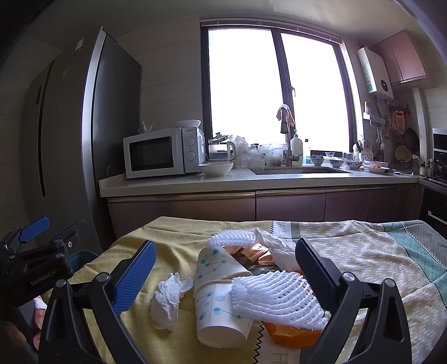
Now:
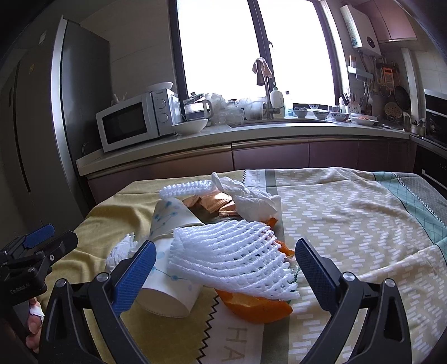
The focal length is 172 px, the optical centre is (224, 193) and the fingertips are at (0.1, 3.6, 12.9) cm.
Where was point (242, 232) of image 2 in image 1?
[286, 281]
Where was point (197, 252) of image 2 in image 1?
[258, 297]
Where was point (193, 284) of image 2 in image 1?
[250, 321]
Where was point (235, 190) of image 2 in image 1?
[274, 244]
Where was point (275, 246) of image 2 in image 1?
[309, 291]
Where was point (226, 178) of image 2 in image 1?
[265, 232]
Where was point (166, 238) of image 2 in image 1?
[221, 283]
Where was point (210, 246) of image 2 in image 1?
[268, 292]
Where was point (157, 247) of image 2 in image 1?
[215, 291]
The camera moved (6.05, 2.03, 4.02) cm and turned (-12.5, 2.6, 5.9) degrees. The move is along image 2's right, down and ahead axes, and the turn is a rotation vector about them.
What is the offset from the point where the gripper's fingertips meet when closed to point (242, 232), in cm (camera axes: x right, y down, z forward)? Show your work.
Same point in image 1: (286, 281)
Lens distortion: too large to triangulate
Depth by eye ≈ 16.2 cm
Right of the camera = (x − centre x) × depth ÷ focal length = (242 − 224) × 16.2 ÷ 172 = 1.7 cm
Down from the camera = (y − centre y) × depth ÷ focal length = (232 − 193) × 16.2 ÷ 172 = 3.7 cm
From the fingertips = (right, down, depth) − fingertips = (1.7, 3.7, 16.2) − (0.1, 3.6, 12.9) = (1.6, 0.1, 3.3) cm
Would the fingertips close on that exact spot? no
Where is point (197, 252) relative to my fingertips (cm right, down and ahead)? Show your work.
Same point in image 1: (258, 297)
Lens distortion: too large to triangulate
Depth by eye ≈ 13.6 cm
Right of the camera ≈ -2.3 cm
Down from the camera ≈ 4.8 cm
From the fingertips = (right, down, depth) − fingertips = (-2.3, 4.8, 13.6) − (0.1, 3.6, 12.9) = (-2.4, 1.2, 0.7) cm
Would the fingertips close on that exact spot? maybe
